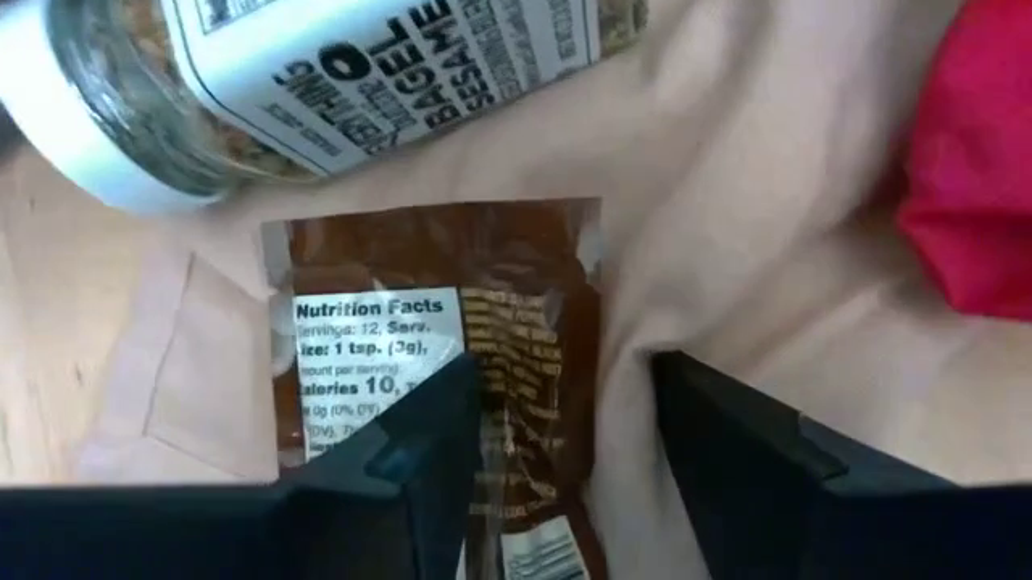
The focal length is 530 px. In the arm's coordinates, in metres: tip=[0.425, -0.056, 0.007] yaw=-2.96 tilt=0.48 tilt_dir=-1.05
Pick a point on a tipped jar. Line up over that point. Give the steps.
Tipped jar: pixel (307, 73)
Where the gripper would land: (565, 379)
Offset right in the image ≈ -0.038 m
Offset up in the image ≈ 0.051 m
Image right, in the arm's axes = (cos(yaw), sin(yaw)) = (cos(-2.96), sin(-2.96)) = (-0.984, -0.181)
Image up, in the arm's axes = (-sin(yaw), cos(yaw)) = (0.181, -0.984)
Move = offset right * image right + offset up * image up = -0.038 * (-0.984, -0.181) + 0.051 * (0.181, -0.984) = (0.047, -0.043) m
Goal = tip + move = (0.425, -0.056) + (0.047, -0.043) = (0.472, -0.099) m
Length of the move = sqrt(0.047^2 + (-0.043)^2) = 0.064 m
Lined up before moving (within 0.02 m)? 0.064 >= 0.02, so no
